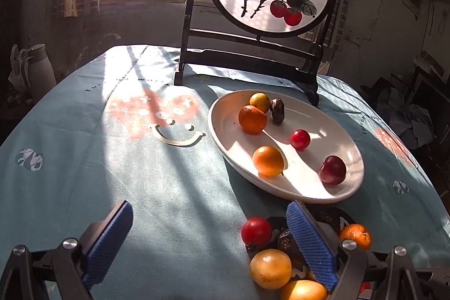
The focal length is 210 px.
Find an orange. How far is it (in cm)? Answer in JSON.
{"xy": [252, 120], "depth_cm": 29.2}
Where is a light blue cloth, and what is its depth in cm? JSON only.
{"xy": [178, 297], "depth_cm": 13.3}
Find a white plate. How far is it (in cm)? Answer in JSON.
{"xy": [299, 183], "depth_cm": 24.3}
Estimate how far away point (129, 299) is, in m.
0.12
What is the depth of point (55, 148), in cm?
21.5
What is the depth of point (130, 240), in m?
0.16
